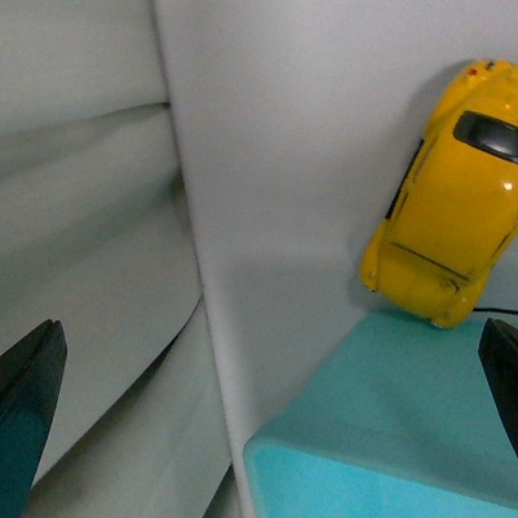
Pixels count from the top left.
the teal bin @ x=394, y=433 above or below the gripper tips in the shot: below
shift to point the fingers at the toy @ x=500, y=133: 0.084 m right and 0.009 m up
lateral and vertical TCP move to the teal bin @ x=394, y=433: 0.043 m right and 0.062 m down
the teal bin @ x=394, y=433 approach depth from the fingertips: 0.022 m
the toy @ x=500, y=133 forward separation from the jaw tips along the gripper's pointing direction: 0.081 m
